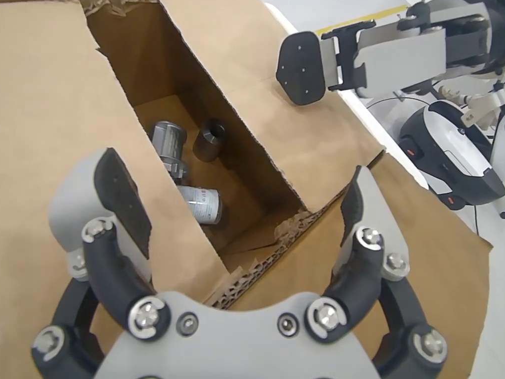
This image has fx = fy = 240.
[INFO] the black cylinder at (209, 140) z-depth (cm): 28.6
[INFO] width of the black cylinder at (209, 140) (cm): 3.3
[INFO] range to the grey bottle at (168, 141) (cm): 27.2
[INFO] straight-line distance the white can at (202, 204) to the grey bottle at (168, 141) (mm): 82
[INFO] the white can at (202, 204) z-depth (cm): 25.2
